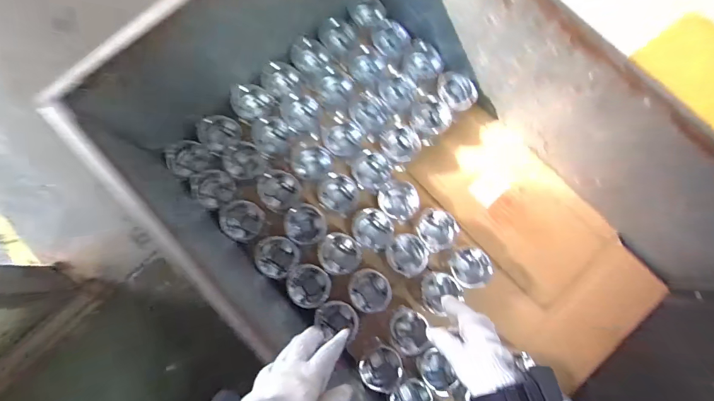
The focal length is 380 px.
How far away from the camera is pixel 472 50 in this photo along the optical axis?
0.85m

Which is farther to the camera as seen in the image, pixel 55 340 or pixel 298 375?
pixel 55 340

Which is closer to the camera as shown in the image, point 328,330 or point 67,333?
point 328,330

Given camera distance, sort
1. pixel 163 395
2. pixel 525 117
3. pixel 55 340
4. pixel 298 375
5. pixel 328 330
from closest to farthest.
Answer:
1. pixel 298 375
2. pixel 328 330
3. pixel 525 117
4. pixel 55 340
5. pixel 163 395

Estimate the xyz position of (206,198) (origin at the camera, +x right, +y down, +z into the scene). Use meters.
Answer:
(-0.348, -0.005, 0.877)

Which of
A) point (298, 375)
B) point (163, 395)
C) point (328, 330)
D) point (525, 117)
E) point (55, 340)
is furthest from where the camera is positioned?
point (163, 395)

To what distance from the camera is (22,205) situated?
4.095 ft

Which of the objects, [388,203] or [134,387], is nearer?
[388,203]

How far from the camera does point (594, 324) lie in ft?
2.70

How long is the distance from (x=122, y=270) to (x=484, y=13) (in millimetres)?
1275

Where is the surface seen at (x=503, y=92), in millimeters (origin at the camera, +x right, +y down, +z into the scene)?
(343, -253, 891)

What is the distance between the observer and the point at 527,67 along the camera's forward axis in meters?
0.78

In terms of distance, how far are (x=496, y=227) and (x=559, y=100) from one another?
13.34 inches

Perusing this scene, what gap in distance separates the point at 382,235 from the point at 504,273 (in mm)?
326

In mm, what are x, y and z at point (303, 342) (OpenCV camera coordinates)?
(-63, 167, 445)

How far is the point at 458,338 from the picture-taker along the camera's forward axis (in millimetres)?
531

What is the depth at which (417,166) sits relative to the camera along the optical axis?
3.548ft

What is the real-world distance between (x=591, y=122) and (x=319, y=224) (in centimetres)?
64.3

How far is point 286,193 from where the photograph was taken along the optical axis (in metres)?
0.88

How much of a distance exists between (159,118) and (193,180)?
0.15 meters

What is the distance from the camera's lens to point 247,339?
513mm

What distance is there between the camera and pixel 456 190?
39.29 inches

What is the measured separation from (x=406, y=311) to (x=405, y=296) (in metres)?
0.09
